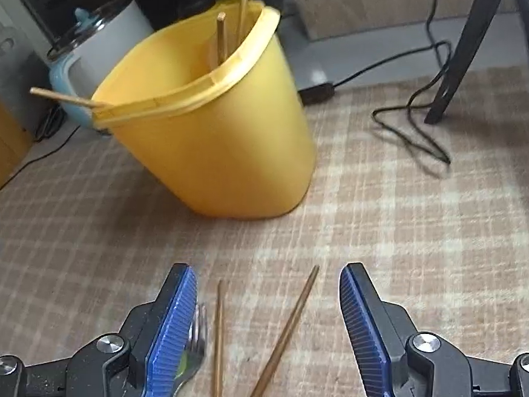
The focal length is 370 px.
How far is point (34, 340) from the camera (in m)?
0.311
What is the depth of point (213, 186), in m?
0.277
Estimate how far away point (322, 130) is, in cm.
34.5
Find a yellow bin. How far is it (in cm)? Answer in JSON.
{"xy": [226, 137], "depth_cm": 22.9}
